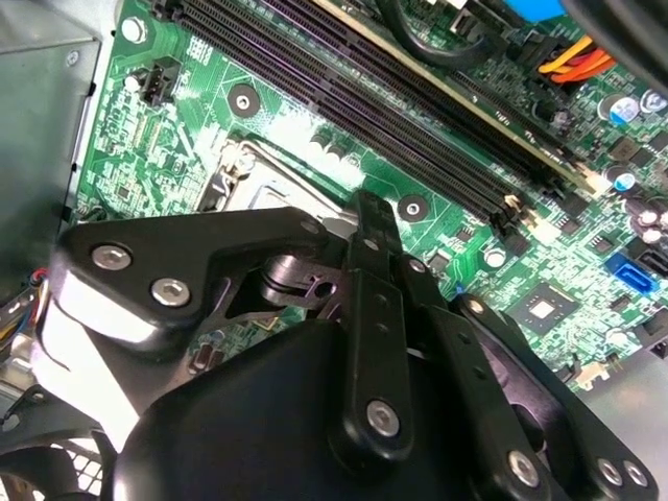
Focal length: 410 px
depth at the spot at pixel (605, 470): 8.1 centimetres
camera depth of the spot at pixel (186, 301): 7.2 centimetres
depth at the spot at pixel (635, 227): 14.6 centimetres
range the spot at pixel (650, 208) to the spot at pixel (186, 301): 15.0 centimetres
